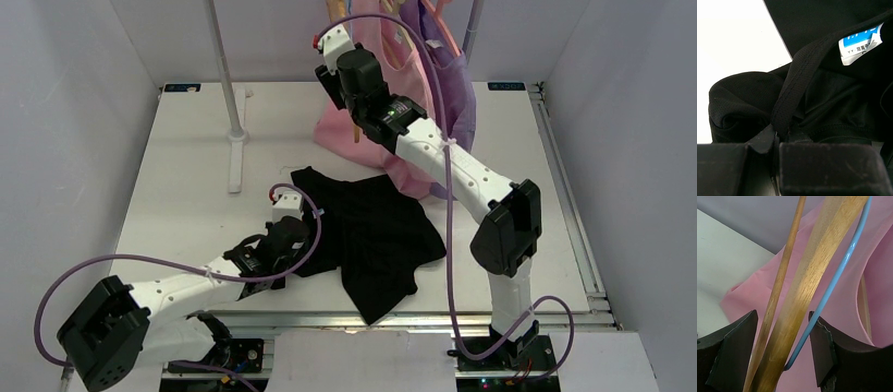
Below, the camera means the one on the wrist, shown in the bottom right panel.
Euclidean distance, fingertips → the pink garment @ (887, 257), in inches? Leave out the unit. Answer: 5.8
